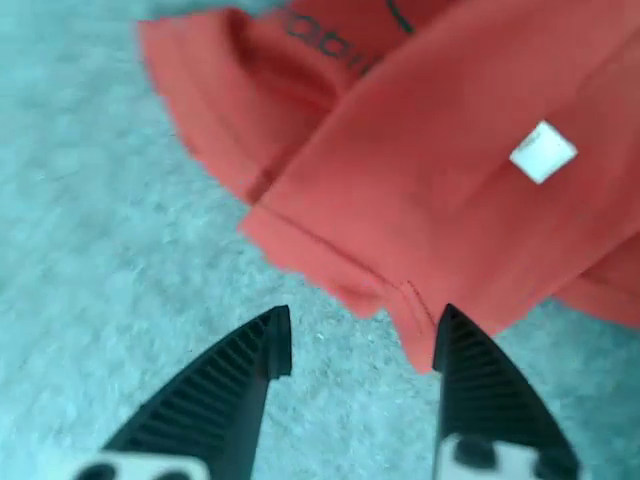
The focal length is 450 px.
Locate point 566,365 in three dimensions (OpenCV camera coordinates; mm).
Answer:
(117, 59, 214)

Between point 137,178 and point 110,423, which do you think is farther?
point 110,423

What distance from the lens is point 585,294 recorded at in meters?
0.205

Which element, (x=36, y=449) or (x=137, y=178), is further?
(x=36, y=449)

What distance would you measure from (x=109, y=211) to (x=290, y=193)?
0.330 ft

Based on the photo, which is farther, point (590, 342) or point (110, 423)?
point (110, 423)

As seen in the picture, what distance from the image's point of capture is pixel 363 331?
0.227 metres

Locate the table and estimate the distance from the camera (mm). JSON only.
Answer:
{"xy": [91, 251], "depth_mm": 241}

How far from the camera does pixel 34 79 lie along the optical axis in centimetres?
22.6

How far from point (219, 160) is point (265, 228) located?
38mm

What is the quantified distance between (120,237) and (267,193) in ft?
0.291

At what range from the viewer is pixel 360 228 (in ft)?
0.675

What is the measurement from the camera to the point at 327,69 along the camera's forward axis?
194 mm

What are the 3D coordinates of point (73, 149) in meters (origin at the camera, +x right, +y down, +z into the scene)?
(-0.124, -0.047, 0.231)

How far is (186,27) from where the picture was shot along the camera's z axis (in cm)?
19.7

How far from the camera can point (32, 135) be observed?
23.3 cm

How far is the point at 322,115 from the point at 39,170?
152mm

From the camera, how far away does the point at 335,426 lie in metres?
0.242
